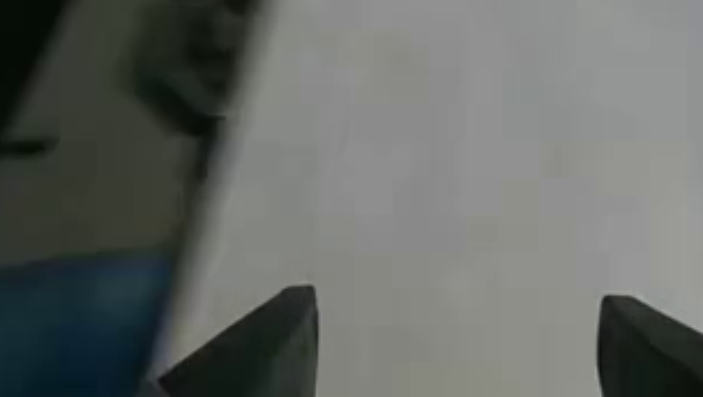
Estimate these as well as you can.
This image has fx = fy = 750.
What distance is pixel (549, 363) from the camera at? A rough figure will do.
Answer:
Roughly 21 centimetres.
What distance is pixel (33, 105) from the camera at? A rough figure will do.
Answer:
Roughly 212 centimetres.
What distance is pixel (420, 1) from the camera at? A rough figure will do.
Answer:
Roughly 32 centimetres.
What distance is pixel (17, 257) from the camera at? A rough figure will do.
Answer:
Roughly 179 centimetres.
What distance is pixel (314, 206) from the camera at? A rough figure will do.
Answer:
Roughly 29 centimetres.
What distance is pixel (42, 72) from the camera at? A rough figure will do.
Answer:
Roughly 218 centimetres.
